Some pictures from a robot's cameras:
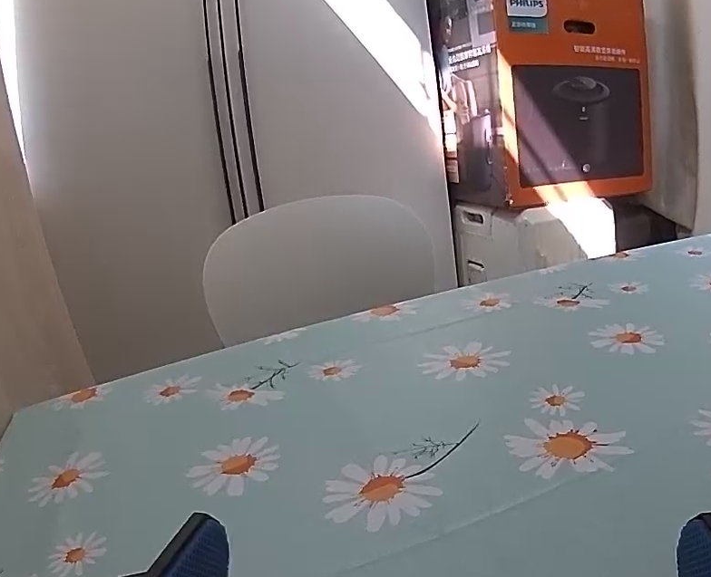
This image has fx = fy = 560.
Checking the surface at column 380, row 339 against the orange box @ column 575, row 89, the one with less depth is the surface at column 380, row 339.
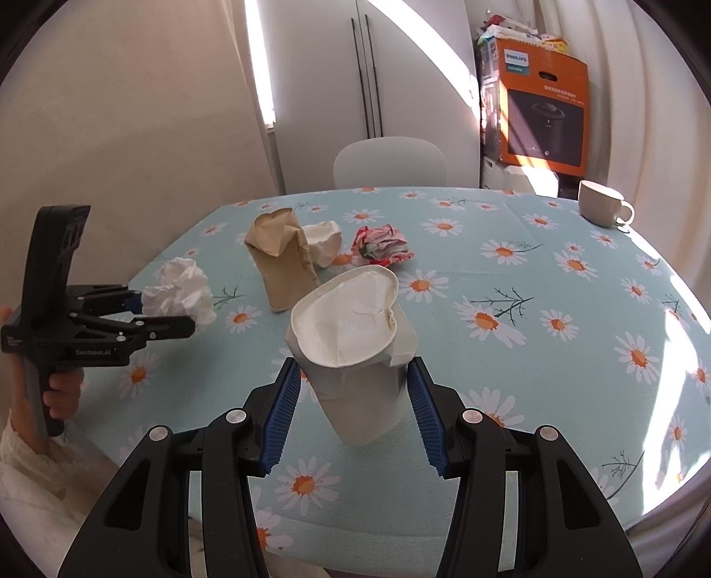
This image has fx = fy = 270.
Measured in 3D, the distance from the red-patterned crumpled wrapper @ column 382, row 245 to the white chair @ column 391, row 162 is 0.709 m.
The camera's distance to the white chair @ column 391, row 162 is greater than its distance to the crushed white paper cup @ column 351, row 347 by 0.745 m.
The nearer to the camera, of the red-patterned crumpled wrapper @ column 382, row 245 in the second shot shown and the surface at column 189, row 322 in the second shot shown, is the surface at column 189, row 322 in the second shot shown.
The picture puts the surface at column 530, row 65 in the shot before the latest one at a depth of 1.074 m.
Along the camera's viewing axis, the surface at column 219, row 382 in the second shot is 0.198 m out.
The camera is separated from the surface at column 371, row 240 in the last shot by 0.278 m.
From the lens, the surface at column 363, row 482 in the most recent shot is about 0.129 m away.
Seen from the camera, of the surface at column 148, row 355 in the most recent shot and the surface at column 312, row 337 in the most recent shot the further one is the surface at column 148, row 355 in the most recent shot.
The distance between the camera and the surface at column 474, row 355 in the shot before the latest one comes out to 0.423 m.
